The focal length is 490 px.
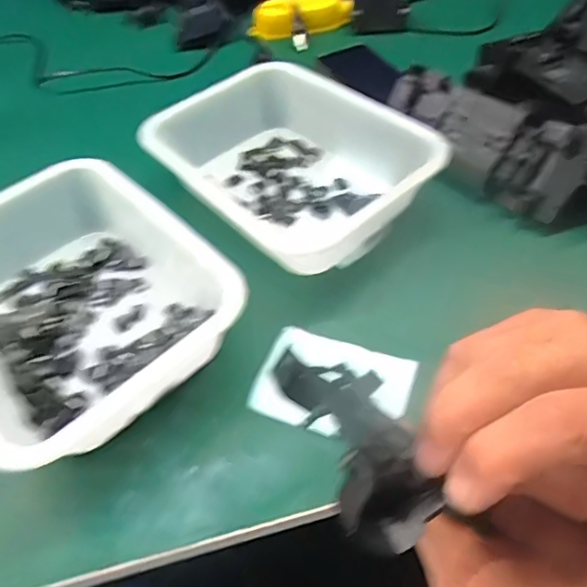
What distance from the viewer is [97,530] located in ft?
0.981

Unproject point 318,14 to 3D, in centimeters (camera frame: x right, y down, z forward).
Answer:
(3.4, -38.7, 67.4)

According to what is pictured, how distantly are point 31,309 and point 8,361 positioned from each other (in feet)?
0.165

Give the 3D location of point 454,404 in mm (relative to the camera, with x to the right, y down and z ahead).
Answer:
(55, 38, 166)

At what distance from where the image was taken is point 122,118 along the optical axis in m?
0.637

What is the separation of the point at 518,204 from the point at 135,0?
2.379ft

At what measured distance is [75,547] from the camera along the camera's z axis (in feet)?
0.963

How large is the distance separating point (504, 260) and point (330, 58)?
15.09 inches

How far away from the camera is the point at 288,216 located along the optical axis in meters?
0.455

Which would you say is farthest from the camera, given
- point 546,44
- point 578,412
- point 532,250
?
point 546,44

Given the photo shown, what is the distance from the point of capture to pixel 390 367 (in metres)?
0.356

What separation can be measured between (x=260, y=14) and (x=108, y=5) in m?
0.310

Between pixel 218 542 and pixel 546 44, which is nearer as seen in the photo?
pixel 218 542

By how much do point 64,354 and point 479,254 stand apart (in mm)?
353

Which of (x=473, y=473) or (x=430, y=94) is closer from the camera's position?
(x=473, y=473)

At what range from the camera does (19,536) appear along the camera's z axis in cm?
30.2

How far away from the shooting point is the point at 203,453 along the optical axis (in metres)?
0.320

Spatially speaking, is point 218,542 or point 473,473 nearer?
point 473,473

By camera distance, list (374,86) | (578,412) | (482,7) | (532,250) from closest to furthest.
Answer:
(578,412) < (532,250) < (374,86) < (482,7)

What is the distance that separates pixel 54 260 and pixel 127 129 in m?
0.262

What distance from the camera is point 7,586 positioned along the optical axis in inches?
11.15

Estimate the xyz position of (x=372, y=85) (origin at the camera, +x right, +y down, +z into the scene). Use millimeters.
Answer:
(103, -271, 634)

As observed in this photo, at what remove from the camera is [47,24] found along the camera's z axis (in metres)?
0.805
